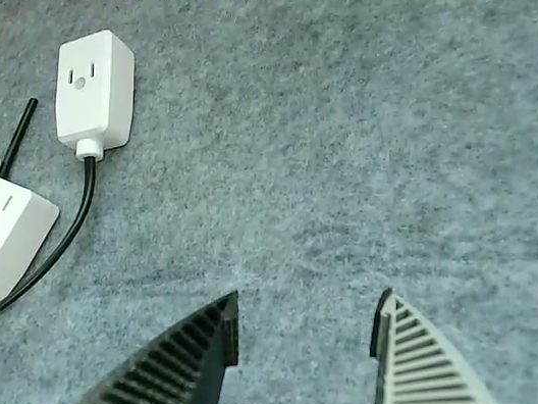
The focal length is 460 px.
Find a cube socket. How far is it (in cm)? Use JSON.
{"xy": [93, 90], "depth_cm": 19.7}
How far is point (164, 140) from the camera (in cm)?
19.8
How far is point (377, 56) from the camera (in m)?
0.179
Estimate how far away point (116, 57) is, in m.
0.201
